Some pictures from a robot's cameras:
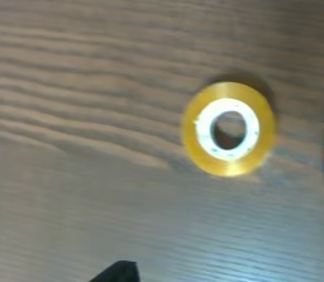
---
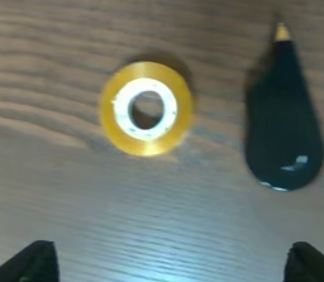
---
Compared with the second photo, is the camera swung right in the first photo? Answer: no
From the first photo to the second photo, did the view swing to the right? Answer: yes
